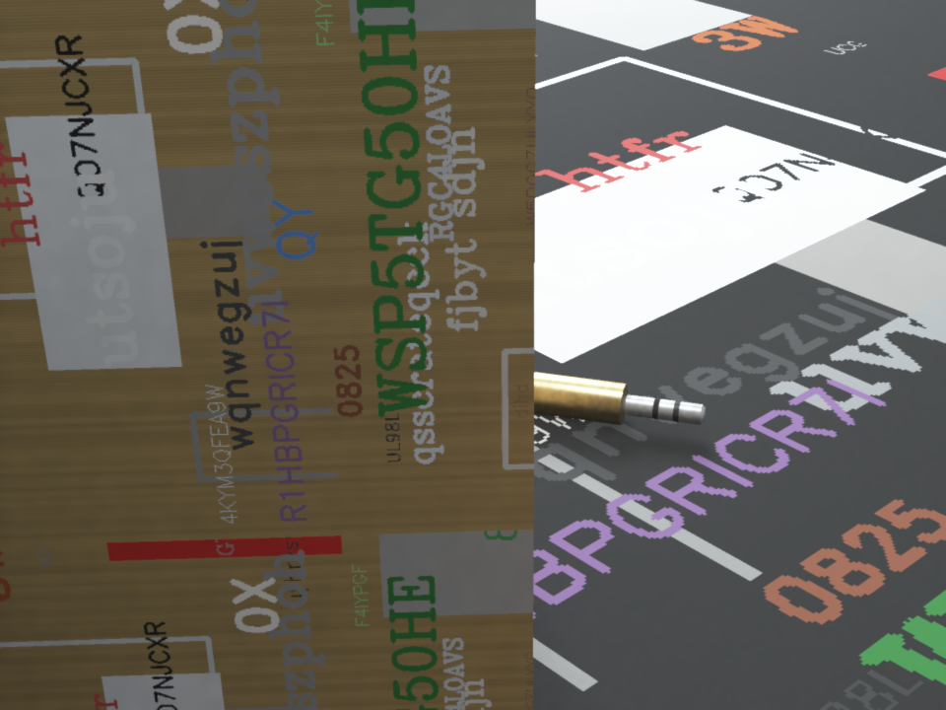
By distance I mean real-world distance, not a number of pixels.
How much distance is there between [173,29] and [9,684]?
66 millimetres

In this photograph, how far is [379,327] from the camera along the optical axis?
0.125 meters

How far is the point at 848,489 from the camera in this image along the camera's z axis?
0.246 metres

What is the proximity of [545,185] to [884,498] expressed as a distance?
14.0 centimetres

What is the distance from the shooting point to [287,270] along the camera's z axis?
122mm

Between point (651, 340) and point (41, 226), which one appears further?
point (651, 340)

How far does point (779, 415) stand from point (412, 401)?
15.0 centimetres

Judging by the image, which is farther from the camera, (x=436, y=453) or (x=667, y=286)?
(x=667, y=286)

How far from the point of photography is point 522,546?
0.136 metres

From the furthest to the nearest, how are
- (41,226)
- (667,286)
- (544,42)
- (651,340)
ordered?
(544,42) → (667,286) → (651,340) → (41,226)

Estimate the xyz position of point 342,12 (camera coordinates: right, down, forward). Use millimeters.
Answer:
(-10, -25, 112)

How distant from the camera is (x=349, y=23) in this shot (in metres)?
0.113

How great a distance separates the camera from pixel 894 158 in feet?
1.216

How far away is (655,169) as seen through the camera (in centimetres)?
36.7

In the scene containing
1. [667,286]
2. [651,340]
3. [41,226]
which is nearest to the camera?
[41,226]

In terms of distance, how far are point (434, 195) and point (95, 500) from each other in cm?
4.1

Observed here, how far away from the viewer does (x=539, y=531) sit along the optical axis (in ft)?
0.777

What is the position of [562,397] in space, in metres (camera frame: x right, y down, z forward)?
(0.015, 0.007, 0.262)

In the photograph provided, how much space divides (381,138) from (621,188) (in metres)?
0.244

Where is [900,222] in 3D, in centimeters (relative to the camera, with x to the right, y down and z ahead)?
(9.5, -2.9, 33.7)

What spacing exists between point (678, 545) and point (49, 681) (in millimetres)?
116

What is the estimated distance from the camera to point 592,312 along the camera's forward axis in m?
0.302
